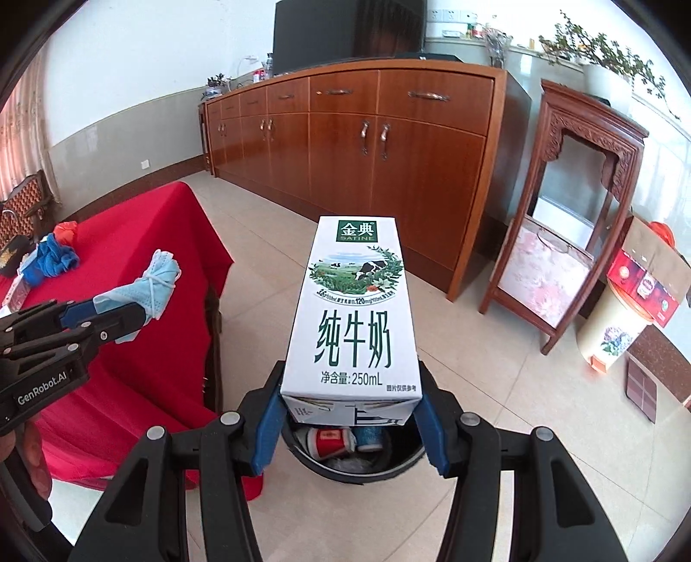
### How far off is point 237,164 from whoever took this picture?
1639 millimeters

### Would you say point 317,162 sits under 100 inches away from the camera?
Yes

